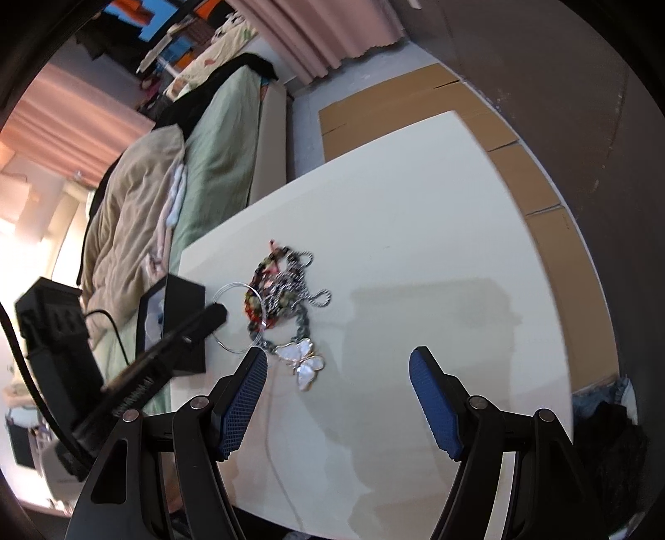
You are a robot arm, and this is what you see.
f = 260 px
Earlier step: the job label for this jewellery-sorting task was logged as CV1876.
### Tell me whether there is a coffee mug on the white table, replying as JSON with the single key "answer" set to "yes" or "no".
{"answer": "no"}

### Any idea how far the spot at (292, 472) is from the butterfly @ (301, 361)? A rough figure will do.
10 centimetres

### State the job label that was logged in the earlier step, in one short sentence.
The logged job label was CV1876.

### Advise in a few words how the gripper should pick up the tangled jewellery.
Grip gently and lift slowly.

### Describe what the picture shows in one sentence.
A black gripper with blue pads reaches over a white table holding a small pile of bracelets and chains with a white butterfly charm, with a bed and pink curtains in the background.

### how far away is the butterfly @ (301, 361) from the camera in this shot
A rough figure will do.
20 centimetres

